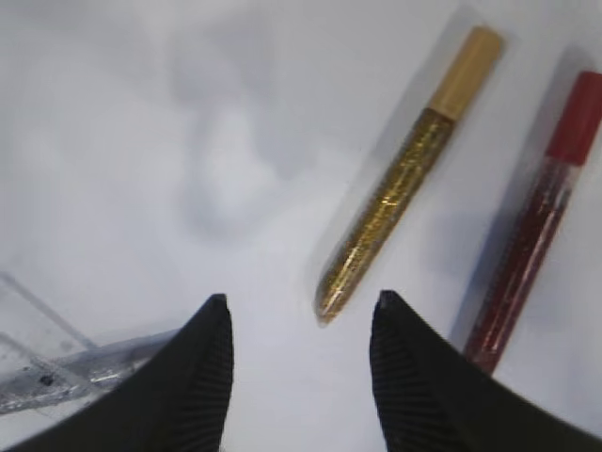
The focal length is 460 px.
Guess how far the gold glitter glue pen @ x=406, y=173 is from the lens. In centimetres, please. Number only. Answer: 17
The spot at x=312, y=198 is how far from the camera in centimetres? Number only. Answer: 19
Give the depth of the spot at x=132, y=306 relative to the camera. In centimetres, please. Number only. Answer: 21
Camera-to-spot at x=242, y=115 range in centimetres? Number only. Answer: 18
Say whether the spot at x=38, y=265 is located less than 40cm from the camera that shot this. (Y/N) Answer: Y
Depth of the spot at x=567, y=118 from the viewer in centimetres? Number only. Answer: 17
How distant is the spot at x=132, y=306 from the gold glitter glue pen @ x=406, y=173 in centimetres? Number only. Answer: 13
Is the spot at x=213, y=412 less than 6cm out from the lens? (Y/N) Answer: N
